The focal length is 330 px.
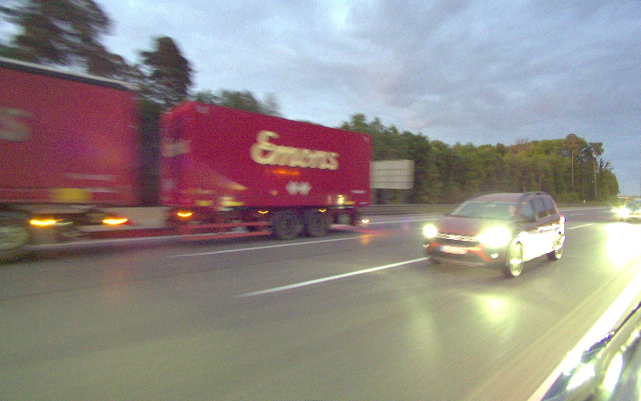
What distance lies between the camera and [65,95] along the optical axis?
7.22 meters

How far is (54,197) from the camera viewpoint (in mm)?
7136

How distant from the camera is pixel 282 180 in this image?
10.9 meters

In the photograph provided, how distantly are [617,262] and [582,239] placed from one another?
5042 mm

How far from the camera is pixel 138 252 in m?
8.36

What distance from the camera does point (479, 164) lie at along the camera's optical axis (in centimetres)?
7459

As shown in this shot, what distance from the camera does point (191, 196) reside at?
34.3 ft

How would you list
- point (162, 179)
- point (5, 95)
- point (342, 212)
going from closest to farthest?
point (5, 95), point (162, 179), point (342, 212)

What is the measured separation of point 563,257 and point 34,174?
1231 cm

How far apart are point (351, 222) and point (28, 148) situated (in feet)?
33.2

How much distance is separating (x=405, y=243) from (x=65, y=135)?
921cm

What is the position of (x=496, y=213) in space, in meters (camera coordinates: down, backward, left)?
(0.38, -8.09, -4.41)

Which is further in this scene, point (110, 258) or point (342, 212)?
point (342, 212)

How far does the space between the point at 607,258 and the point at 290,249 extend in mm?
7969

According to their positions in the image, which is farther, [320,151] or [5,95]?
[320,151]

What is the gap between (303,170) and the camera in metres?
11.4

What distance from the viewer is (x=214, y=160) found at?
9.37 m

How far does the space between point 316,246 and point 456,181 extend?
7376cm

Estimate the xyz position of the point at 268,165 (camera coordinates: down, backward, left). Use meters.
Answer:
(-0.96, -10.54, 1.51)

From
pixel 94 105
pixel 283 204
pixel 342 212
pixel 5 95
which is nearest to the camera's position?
pixel 5 95

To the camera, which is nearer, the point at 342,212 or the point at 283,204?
the point at 283,204

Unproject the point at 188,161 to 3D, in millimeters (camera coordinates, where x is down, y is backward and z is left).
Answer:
(-1100, -10681, 4125)

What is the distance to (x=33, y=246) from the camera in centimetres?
696
